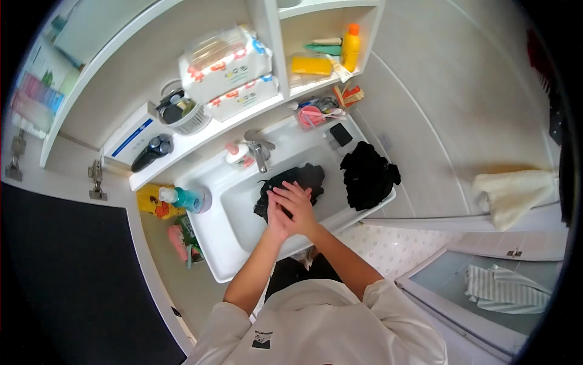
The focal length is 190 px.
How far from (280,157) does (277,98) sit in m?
0.382

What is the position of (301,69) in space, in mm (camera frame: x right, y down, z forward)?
(36, -254, 387)

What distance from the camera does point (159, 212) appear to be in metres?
0.694

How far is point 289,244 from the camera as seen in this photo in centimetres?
71.4

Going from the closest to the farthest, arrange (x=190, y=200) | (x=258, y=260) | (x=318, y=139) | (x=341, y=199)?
(x=258, y=260) → (x=190, y=200) → (x=341, y=199) → (x=318, y=139)

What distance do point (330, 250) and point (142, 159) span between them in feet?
1.848

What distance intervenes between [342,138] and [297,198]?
0.358 meters

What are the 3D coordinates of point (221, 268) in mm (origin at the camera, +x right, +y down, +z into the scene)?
(-260, 361, 658)

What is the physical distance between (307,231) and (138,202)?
0.648 metres

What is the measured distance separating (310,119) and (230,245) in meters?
0.582

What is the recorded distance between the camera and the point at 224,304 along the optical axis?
357 mm

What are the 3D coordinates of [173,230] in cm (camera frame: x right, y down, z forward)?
(-64.3, 29.6, 89.9)

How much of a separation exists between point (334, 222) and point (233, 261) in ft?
1.414

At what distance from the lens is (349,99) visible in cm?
62.7

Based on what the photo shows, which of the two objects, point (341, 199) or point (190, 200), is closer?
point (190, 200)

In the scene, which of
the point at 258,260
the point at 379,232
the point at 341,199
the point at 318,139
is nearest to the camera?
the point at 258,260

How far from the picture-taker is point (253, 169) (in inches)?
29.63

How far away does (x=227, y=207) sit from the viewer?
2.493 ft

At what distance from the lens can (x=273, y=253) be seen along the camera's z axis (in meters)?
0.472

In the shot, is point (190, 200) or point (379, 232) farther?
point (379, 232)

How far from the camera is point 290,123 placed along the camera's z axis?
0.729 meters

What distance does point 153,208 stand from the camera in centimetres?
63.7
